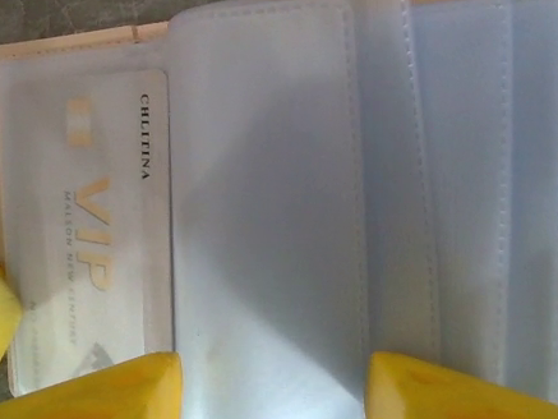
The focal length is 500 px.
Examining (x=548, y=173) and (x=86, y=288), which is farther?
(x=86, y=288)

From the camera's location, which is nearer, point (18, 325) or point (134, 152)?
point (134, 152)

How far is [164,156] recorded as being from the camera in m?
0.102

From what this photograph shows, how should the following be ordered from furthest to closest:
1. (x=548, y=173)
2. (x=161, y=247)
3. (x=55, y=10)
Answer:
(x=55, y=10)
(x=161, y=247)
(x=548, y=173)

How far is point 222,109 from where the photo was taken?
8.9cm

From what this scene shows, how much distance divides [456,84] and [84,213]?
0.086 meters

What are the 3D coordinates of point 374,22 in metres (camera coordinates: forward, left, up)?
(0.080, -0.015, 0.030)

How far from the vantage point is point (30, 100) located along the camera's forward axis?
4.85 inches

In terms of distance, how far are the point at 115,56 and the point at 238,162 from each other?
43 millimetres

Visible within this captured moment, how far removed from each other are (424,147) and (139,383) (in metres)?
0.059

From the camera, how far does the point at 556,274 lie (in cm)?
7.5

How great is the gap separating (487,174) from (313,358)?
0.044m

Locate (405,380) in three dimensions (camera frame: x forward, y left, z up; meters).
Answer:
(0.079, -0.020, -0.027)

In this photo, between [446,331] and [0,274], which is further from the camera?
[0,274]

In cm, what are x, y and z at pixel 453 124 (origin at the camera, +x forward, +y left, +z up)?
(7.9, -2.8, 1.4)

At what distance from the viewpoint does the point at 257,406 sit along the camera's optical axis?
0.096 m

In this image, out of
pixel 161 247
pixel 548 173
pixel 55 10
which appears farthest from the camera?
pixel 55 10

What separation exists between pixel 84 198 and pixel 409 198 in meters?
0.075

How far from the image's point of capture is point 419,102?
81 mm

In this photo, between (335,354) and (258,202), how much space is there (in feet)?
0.100

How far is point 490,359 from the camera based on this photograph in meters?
0.081

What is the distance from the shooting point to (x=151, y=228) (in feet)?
0.351

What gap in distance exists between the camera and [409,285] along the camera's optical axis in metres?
0.085
